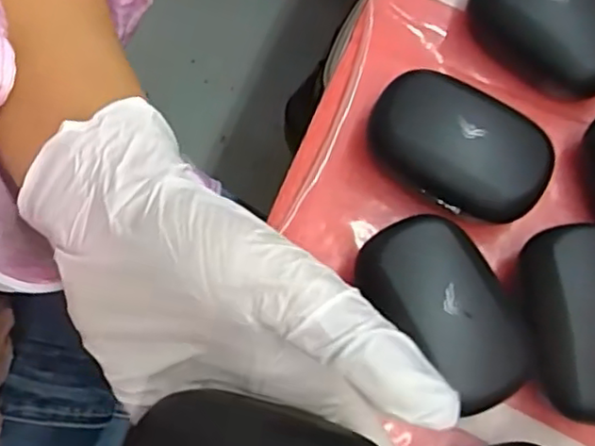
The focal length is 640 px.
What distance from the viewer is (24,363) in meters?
0.318

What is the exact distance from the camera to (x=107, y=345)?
20.1 centimetres

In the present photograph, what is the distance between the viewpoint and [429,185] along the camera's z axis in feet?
1.000

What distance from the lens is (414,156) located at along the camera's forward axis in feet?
0.986

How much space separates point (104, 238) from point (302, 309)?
6.7 centimetres

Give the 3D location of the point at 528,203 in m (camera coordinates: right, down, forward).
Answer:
(0.106, -0.009, 0.303)

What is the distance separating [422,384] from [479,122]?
177 mm

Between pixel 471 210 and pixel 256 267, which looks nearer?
pixel 256 267

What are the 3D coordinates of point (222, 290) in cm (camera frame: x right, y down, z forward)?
(-2.0, 1.8, 17.0)

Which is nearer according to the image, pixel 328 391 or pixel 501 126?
pixel 328 391

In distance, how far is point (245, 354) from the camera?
188 mm

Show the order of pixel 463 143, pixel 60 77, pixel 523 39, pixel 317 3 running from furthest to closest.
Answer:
pixel 317 3 → pixel 523 39 → pixel 463 143 → pixel 60 77

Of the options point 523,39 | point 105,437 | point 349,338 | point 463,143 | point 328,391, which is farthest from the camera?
point 105,437

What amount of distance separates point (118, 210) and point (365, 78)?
0.640ft

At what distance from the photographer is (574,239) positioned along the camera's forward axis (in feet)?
0.950

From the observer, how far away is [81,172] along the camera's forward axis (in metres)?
0.204

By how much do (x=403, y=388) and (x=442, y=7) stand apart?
10.61 inches

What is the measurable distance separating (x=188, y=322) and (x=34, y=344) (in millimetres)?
180

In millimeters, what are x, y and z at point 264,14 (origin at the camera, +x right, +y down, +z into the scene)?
(-72, -449, 1377)

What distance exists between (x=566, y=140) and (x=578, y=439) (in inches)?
6.02

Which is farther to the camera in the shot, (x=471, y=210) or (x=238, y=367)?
(x=471, y=210)

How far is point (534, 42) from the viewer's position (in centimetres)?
33.2

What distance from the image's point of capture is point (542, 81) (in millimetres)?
343
